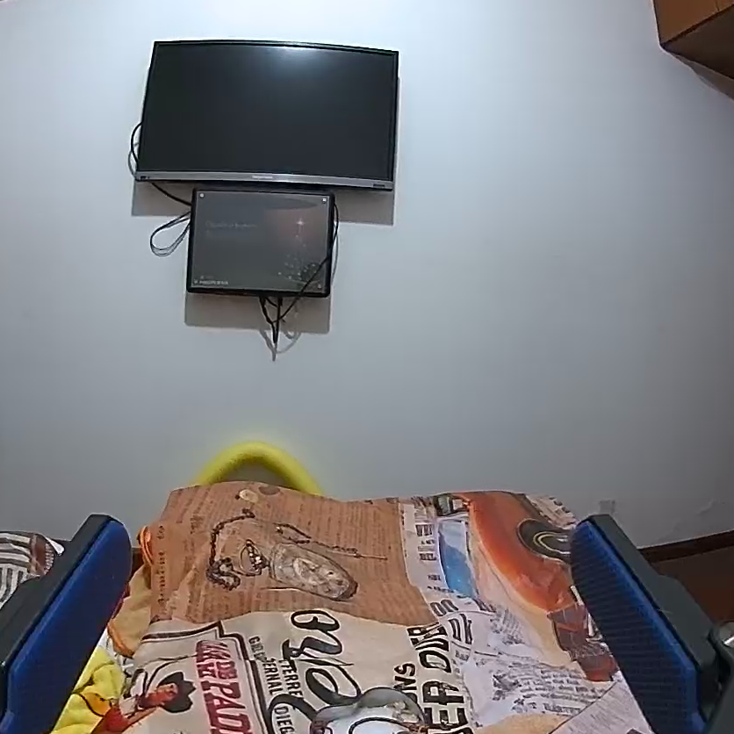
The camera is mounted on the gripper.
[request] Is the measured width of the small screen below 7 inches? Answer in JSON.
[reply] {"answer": false}
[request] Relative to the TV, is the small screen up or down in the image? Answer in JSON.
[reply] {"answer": "down"}
